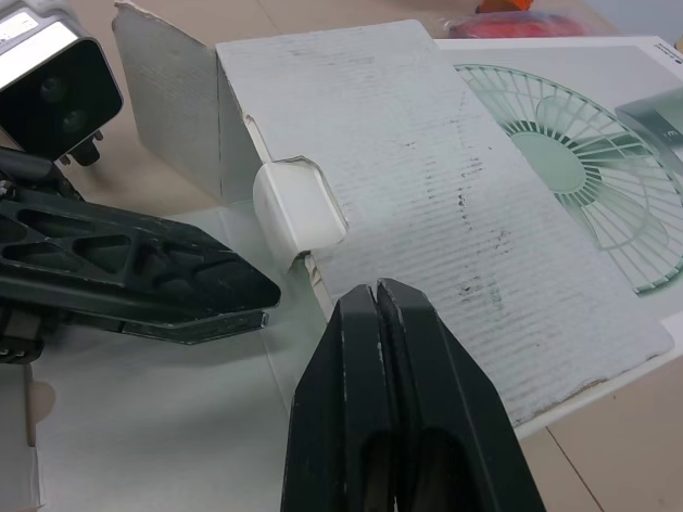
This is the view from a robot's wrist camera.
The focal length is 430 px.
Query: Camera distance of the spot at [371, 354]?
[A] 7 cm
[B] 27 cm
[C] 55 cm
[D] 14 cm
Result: A
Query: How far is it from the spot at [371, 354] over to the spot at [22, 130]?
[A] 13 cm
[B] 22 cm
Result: A
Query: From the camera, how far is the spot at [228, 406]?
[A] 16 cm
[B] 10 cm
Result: A
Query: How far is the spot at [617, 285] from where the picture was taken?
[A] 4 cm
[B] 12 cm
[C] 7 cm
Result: B
